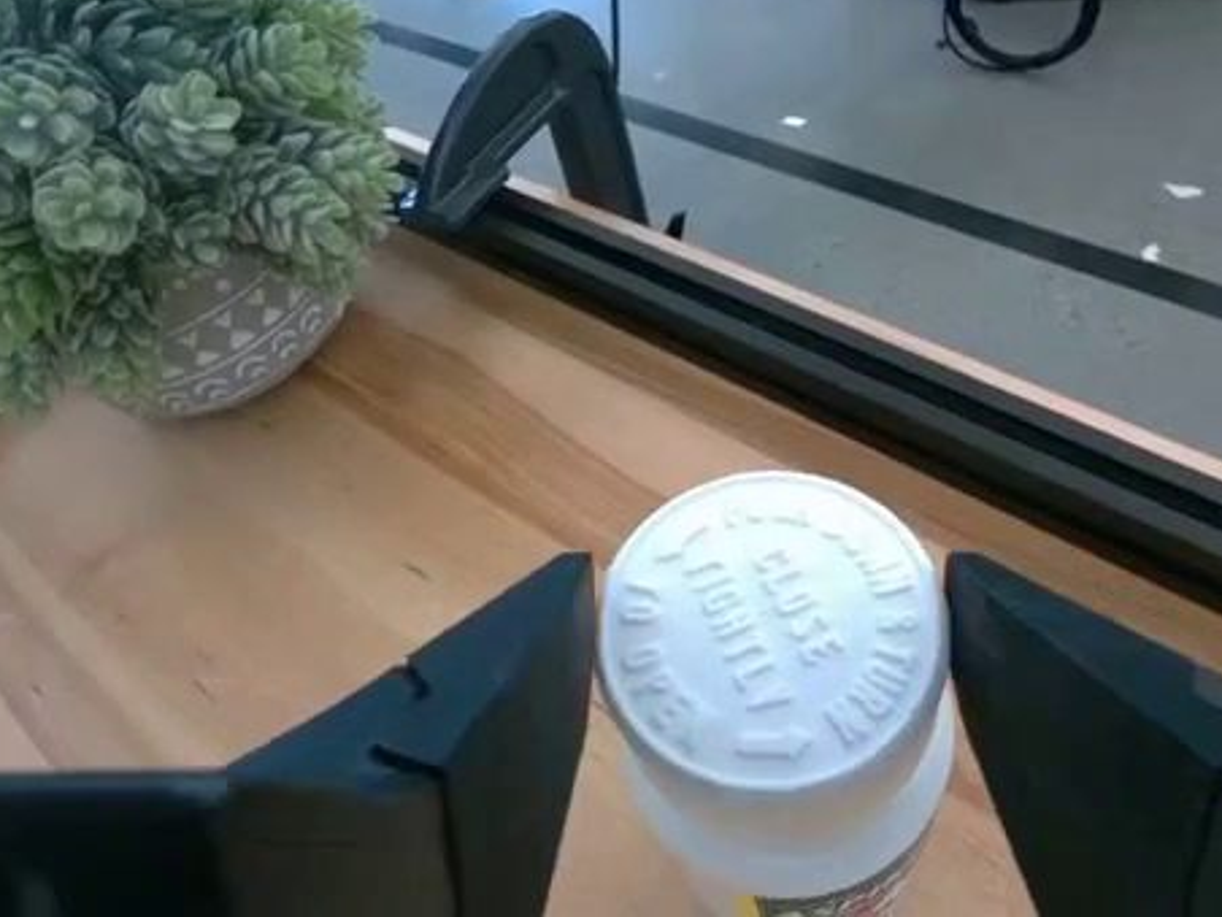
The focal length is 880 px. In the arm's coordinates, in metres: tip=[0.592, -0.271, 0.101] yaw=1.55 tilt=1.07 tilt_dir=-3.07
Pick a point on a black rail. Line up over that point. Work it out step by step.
Black rail: pixel (974, 458)
Where the gripper would land: (783, 586)
Error right in the image ≈ 0.044 m
Error up in the image ≈ 0.078 m
Image right, in the arm's axes = (cos(yaw), sin(yaw)) = (cos(1.55), sin(1.55)) = (0.021, 1.000)
Image up, in the arm's axes = (-sin(yaw), cos(yaw)) = (-1.000, 0.021)
Move = error right · image right + error up · image up = 0.044 · (0.021, 1.000) + 0.078 · (-1.000, 0.021) = (-0.077, 0.046) m
Goal = tip + move = (0.592, -0.271) + (-0.077, 0.046) = (0.515, -0.225) m
Length of the move = √((-0.077)² + 0.046²) = 0.090 m
Lined up to begin with (within 0.02 m)? 0.090 ≥ 0.02, so no
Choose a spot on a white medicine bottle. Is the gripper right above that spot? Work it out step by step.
White medicine bottle: pixel (769, 674)
Where the gripper would land: (783, 586)
Error right in the image ≈ -0.002 m
Error up in the image ≈ -0.013 m
Image right, in the arm's axes = (cos(yaw), sin(yaw)) = (cos(1.55), sin(1.55)) = (0.021, 1.000)
Image up, in the arm's axes = (-sin(yaw), cos(yaw)) = (-1.000, 0.021)
Move = error right · image right + error up · image up = -0.002 · (0.021, 1.000) + (-0.013) · (-1.000, 0.021) = (0.013, -0.002) m
Goal = tip + move = (0.592, -0.271) + (0.013, -0.002) = (0.605, -0.273) m
Length of the move = √(0.013² + (-0.002)²) = 0.013 m
Lined up (within 0.02 m)? 0.013 < 0.02, so yes
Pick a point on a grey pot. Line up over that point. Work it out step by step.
Grey pot: pixel (244, 339)
Where the gripper would land: (783, 586)
Error right in the image ≈ -0.150 m
Error up in the image ≈ 0.124 m
Image right, in the arm's axes = (cos(yaw), sin(yaw)) = (cos(1.55), sin(1.55)) = (0.021, 1.000)
Image up, in the arm's axes = (-sin(yaw), cos(yaw)) = (-1.000, 0.021)
Move = error right · image right + error up · image up = -0.150 · (0.021, 1.000) + 0.124 · (-1.000, 0.021) = (-0.127, -0.147) m
Goal = tip + move = (0.592, -0.271) + (-0.127, -0.147) = (0.465, -0.418) m
Length of the move = √((-0.127)² + (-0.147)²) = 0.194 m
Lined up to begin with (within 0.02 m)? 0.194 ≥ 0.02, so no
